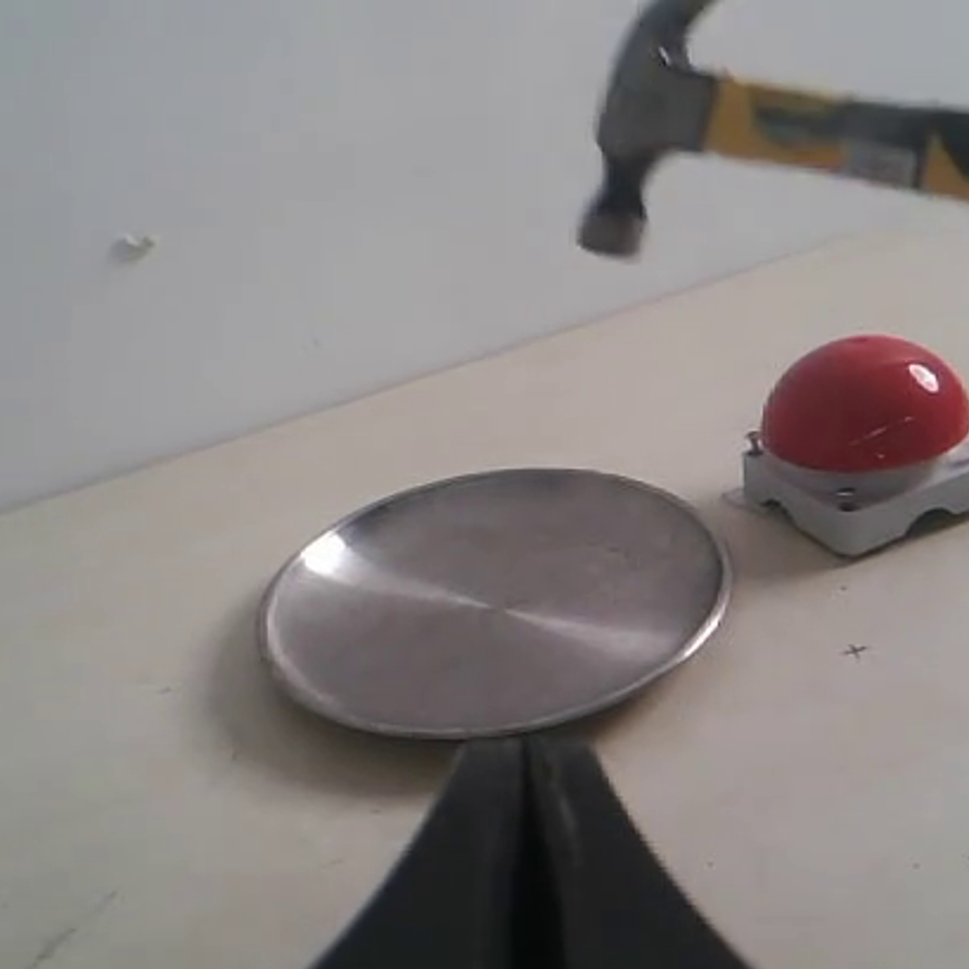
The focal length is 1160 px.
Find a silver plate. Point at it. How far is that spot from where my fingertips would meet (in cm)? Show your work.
Where the fingertips would meet: at (537, 827), depth ~ 12.0 cm
Silver plate: at (503, 602), depth ~ 51.7 cm
Forward = object depth - fingertip depth = 51.7 - 12.0 = 39.7 cm
Right of the fingertips ~ -1.0 cm
Down from the fingertips ~ 0.7 cm
Total distance = sqrt(forward**2 + right**2 + down**2) = sqrt(39.7**2 + (-1.0)**2 + 0.7**2) = 39.7 cm
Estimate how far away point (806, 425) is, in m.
0.52
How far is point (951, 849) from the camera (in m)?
0.37
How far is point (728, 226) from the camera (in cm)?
84.0
